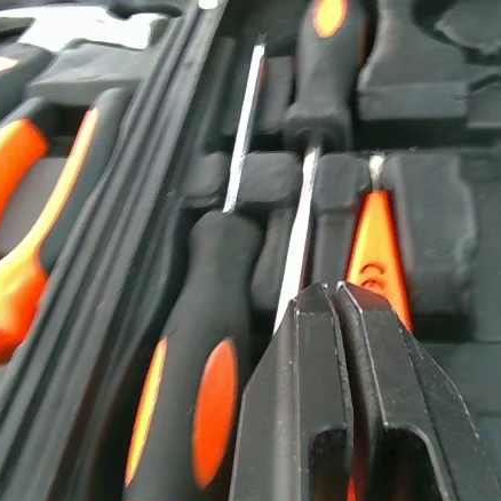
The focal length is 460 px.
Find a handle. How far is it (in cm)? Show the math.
Pixel: (331, 52)
Edge pixels: (298, 70), (355, 78)
Apparent size = √((355 - 298)² + (78 - 70)²) = 58 px
True size ≈ 1.9 cm
Depth = focal length × true size / apparent size = 460 × 1.9 / 58 = 15.1 cm
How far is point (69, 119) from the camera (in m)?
0.16
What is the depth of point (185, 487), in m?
0.08
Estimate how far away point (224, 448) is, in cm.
9.2
